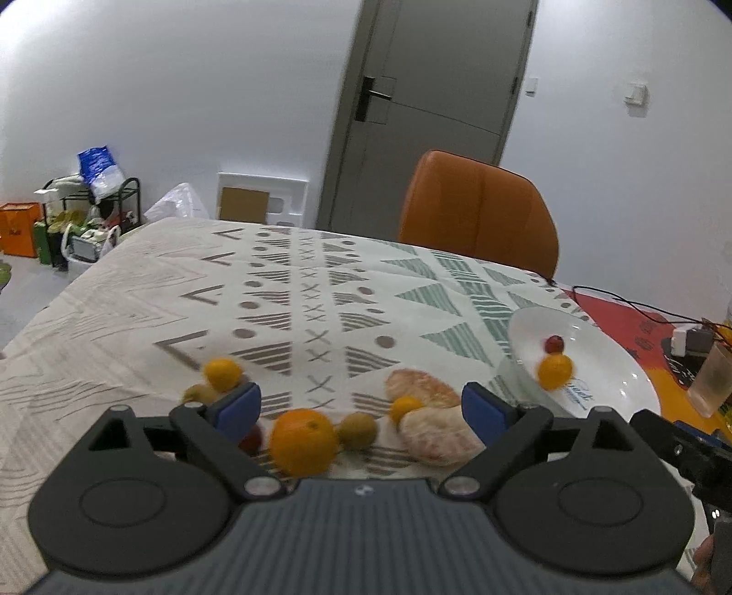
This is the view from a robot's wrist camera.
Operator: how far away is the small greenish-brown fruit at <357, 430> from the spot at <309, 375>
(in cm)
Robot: 7.2 centimeters
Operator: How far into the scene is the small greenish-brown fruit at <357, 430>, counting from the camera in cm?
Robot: 20.6 centimeters
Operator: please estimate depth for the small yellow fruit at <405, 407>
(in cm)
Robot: 23.0 centimeters
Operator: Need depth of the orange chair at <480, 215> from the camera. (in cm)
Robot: 81.8 centimeters
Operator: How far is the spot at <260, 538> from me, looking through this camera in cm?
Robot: 4.4 centimeters
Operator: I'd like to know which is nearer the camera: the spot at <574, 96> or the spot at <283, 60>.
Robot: The spot at <574, 96>
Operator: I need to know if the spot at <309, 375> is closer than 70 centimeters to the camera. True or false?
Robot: True
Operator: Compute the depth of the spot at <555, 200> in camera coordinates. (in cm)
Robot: 120.5 centimeters
